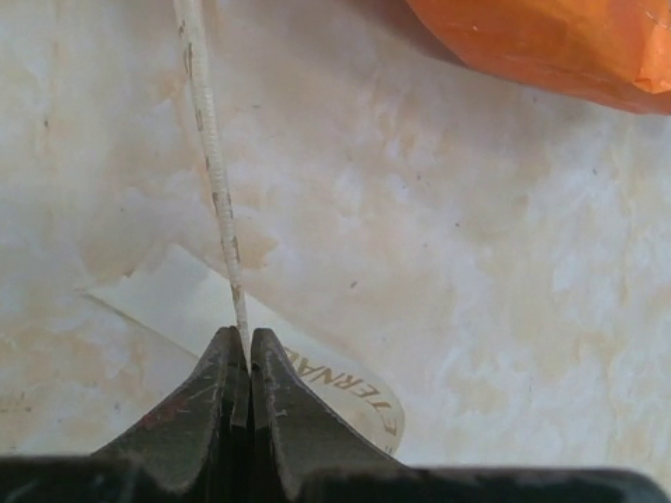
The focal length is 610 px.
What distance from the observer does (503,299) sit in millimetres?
268

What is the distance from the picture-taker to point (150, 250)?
0.17m

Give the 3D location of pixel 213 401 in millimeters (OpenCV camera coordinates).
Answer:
(-20, 25, 97)

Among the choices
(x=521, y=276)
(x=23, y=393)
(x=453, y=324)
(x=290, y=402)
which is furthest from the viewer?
(x=521, y=276)

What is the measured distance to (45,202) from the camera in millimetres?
153

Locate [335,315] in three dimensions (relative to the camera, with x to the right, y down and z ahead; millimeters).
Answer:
(-1, 23, 215)

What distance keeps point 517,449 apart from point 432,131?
0.15 meters

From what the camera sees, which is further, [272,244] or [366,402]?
[366,402]

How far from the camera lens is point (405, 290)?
0.23 m

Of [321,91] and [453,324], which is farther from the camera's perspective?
[453,324]

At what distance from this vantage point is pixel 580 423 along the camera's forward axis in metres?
0.31

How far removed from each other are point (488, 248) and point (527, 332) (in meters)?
0.05

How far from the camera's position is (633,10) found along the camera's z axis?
16.8 cm

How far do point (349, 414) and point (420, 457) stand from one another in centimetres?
4.7

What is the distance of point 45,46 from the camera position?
5.87 inches

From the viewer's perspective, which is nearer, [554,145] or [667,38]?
[667,38]

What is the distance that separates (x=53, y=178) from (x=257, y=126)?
64mm

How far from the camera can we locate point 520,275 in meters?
0.27

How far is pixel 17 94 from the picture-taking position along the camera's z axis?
0.15 metres

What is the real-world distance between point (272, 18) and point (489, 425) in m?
0.19

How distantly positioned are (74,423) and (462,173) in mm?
167

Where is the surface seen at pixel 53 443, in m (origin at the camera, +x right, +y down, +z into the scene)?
(-0.079, 0.054, 0.161)

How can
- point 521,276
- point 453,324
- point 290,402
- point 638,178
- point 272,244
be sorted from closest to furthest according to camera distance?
point 290,402, point 272,244, point 453,324, point 521,276, point 638,178
